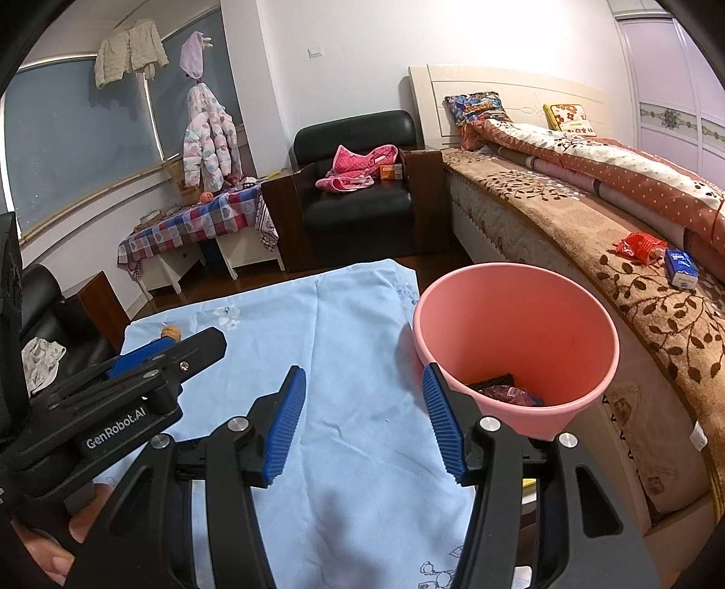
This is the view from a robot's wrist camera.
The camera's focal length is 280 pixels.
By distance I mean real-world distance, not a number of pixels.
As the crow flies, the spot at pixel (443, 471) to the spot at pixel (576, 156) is 87 cm.
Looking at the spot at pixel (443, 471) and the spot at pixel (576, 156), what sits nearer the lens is the spot at pixel (443, 471).
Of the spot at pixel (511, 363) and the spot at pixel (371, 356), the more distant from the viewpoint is the spot at pixel (511, 363).
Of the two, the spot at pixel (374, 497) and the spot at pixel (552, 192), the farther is the spot at pixel (552, 192).
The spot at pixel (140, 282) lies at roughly 161 cm from the camera.
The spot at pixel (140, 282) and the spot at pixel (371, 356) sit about 216 cm from each other.
